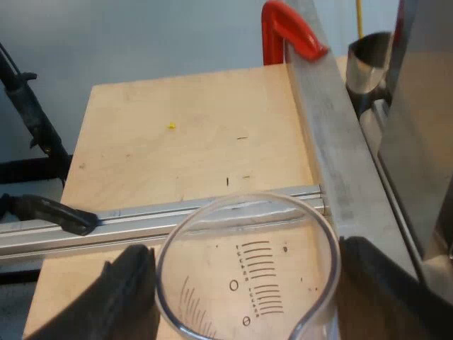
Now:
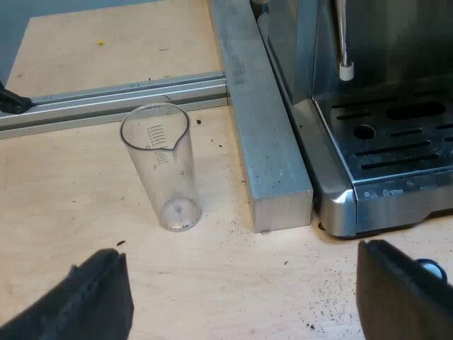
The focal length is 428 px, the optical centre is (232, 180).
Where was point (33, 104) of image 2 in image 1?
[100, 221]
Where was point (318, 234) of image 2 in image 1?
out of view
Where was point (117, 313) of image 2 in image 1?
on the gripper
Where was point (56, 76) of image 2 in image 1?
[122, 169]
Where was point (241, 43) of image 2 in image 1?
[342, 153]
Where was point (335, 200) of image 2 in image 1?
out of view
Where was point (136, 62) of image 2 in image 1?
[211, 155]
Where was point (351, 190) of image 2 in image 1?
out of view
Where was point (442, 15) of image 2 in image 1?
out of view
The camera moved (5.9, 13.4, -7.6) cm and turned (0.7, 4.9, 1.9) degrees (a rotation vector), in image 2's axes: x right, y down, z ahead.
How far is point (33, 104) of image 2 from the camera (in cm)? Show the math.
Match in image 1: (100, 221)
Lens distortion: small
Corrected for the turn = (100, 221) rotated by (-0.7, -4.9, -1.9) degrees = (60, 233)
Shift in y = 233 - 104 = 129 px
Pixels from centre = 233 - 180 = 53 px
Depth = (focal length × move down - pixels from centre × move ahead) / shift = (428 × 13.4 - 53 × (-7.6)) / 129 = (5735.2 - (-402.8)) / 129 = 6138 / 129 = 47.6 cm
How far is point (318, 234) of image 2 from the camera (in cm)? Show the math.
Match in image 1: out of view, so can't triangulate
Depth ≈ 38.2 cm
